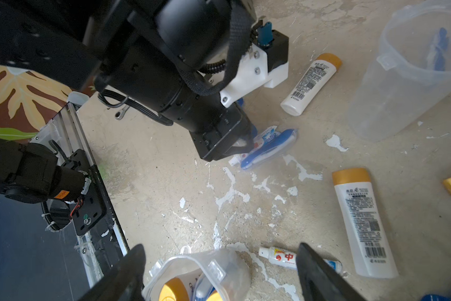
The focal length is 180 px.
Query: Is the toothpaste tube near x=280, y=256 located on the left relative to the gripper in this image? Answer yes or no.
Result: no
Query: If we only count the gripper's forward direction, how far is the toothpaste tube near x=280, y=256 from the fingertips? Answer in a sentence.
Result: In the gripper's forward direction, the gap from the tips to the toothpaste tube near x=280, y=256 measures 9.1 cm.
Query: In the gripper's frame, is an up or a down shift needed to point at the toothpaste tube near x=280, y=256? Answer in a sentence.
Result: In the gripper frame, pointing straight at the toothpaste tube near x=280, y=256 requires the gripper to move down.
